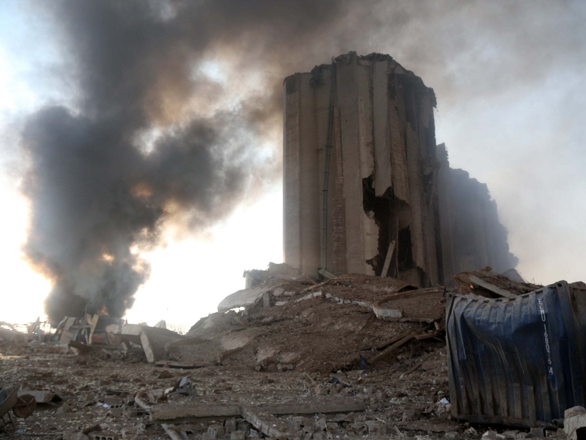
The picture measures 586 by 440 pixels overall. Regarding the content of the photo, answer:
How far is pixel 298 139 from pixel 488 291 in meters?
17.2

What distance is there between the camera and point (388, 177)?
2159cm

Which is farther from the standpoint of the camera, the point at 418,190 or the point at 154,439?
the point at 418,190

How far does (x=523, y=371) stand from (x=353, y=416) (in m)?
1.85

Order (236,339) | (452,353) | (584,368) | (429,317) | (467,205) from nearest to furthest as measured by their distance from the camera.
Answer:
(584,368) → (452,353) → (429,317) → (236,339) → (467,205)

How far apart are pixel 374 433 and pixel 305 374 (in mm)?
4098

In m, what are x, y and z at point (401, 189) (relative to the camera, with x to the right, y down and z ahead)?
(5.45, -1.54, 21.98)

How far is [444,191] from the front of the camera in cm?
2861

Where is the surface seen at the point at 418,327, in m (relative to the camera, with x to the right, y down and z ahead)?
(2.51, 2.14, 8.73)

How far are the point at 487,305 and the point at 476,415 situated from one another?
1112mm

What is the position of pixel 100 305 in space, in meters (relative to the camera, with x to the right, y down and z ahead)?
(-11.16, 4.97, 25.31)

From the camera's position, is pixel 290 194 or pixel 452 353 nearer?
pixel 452 353

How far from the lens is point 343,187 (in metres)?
22.5

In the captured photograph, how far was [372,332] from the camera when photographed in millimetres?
9391

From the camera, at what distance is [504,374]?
4.21 meters

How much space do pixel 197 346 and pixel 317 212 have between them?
12.9 meters

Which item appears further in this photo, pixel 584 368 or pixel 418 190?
pixel 418 190

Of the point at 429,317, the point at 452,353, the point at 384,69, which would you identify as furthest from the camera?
the point at 384,69

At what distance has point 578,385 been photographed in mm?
3689

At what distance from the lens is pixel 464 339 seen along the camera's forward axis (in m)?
4.50

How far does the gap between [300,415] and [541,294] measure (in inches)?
113

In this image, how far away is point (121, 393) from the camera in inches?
243

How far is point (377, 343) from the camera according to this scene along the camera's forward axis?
878 cm
